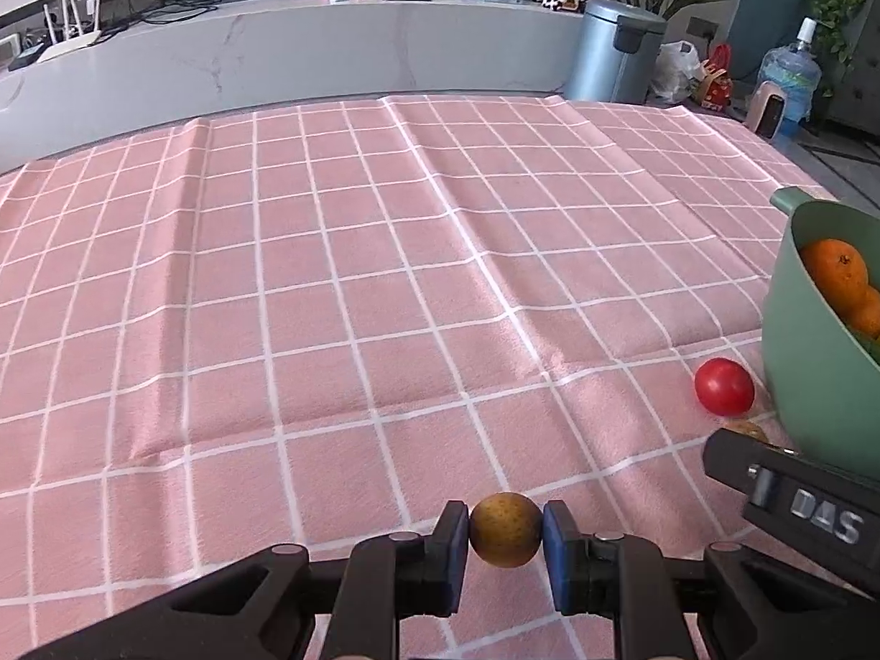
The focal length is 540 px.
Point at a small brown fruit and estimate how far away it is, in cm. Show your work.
Pixel: (506, 529)
Edges: (505, 492), (505, 568)
Span in pixels = 568 − 492 = 76 px
True span ≈ 2.1 cm
Depth = focal length × true span ÷ span in pixels = 540 × 2.1 ÷ 76 = 14.9 cm
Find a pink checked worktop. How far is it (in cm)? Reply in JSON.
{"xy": [294, 309], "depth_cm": 24.1}
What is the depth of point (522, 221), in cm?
32.2
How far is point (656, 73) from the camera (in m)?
1.787
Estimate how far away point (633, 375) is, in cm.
24.9
